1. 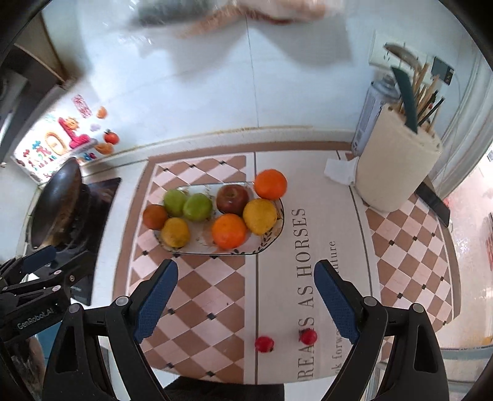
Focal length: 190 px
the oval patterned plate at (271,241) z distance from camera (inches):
13.2
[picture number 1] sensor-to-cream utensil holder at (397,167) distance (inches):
10.0
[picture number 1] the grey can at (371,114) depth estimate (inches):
12.4
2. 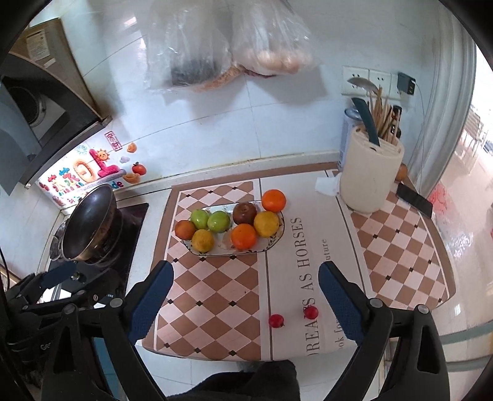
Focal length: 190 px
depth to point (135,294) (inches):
2.9
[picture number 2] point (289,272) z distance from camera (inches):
16.5
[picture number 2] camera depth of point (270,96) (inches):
17.5
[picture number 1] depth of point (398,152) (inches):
9.3
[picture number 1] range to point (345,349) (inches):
9.5
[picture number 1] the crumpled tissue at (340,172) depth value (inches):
16.2
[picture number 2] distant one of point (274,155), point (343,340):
point (274,155)
